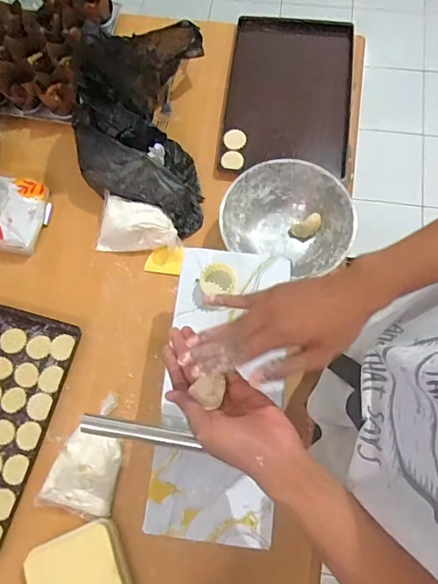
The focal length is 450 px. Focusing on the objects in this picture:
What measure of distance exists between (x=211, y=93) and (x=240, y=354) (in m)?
0.67

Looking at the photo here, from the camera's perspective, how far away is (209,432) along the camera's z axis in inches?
16.68

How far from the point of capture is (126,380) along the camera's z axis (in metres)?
0.75

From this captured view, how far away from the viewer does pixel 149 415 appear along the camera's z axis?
73.5 cm

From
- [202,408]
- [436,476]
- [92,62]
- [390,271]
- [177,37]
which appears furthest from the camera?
[177,37]

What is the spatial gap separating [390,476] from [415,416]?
58 mm

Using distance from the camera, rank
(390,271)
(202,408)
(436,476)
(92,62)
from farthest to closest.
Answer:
(92,62), (202,408), (390,271), (436,476)

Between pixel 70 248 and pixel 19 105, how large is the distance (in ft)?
0.97

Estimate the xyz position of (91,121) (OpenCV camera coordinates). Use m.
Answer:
(-0.213, -0.286, 0.752)

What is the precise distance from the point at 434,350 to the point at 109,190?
605 millimetres

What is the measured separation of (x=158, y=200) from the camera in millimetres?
776

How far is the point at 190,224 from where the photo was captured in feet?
2.64

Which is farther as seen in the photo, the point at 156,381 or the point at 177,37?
the point at 177,37

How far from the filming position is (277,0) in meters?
1.88

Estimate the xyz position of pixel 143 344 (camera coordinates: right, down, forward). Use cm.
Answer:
(-12.7, 8.8, 76.4)

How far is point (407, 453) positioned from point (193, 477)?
299 mm

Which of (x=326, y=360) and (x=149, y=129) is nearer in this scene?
(x=326, y=360)

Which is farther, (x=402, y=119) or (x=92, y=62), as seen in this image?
(x=402, y=119)

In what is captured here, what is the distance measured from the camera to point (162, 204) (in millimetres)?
778

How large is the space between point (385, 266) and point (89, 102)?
0.58 meters

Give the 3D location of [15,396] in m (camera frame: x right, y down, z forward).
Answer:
(-0.334, 0.172, 0.752)

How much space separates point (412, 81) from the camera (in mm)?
1682

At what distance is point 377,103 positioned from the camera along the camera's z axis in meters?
1.66
